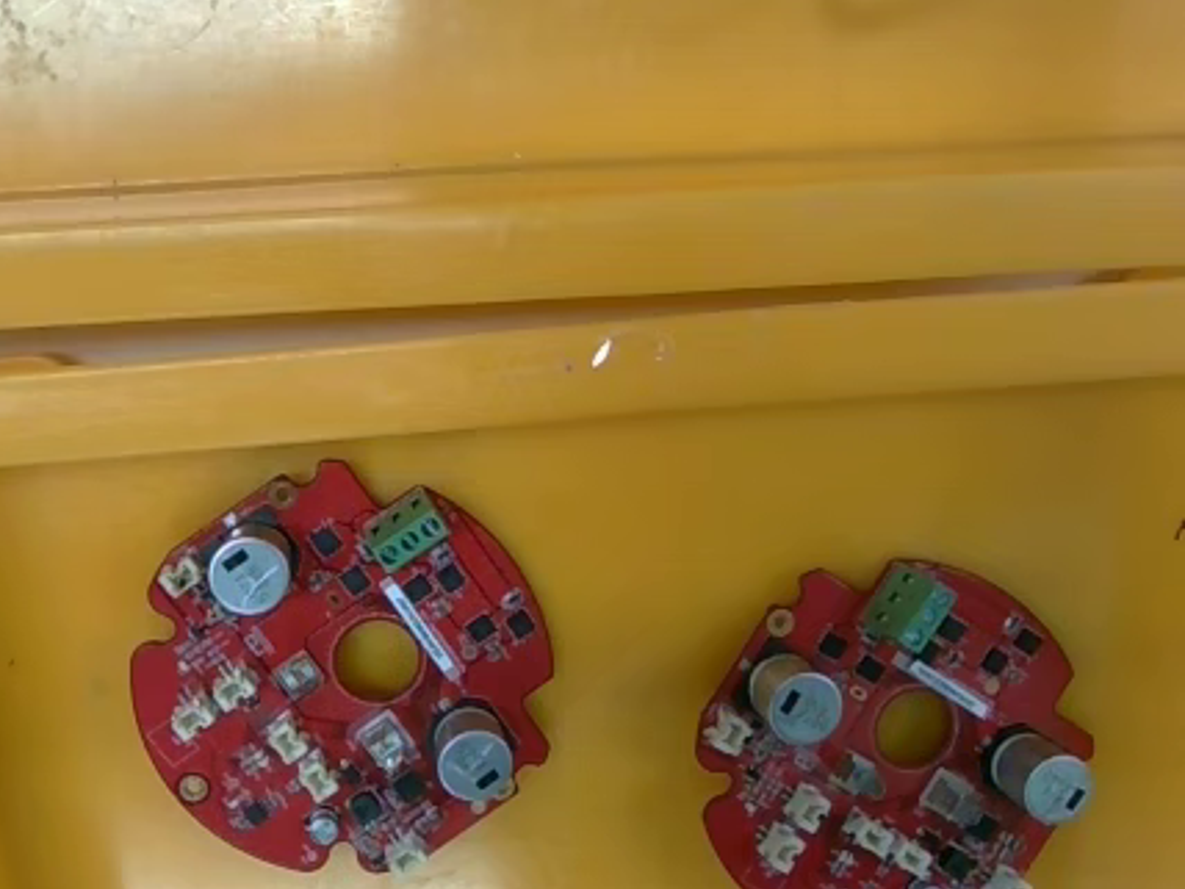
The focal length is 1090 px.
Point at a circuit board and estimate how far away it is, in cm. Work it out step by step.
Position in the image: (245, 704)
Endpoints: (175, 791), (508, 556)
Size in the image = √((508 − 175)² + (791 − 556)²) = 408 px
Real size ≈ 9.2 cm
Depth = focal length × real size / size in the image = 1090 × 9.2 / 408 = 24.6 cm
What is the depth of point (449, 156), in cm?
21.9
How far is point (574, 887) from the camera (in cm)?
26.7
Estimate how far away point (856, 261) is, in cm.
16.2
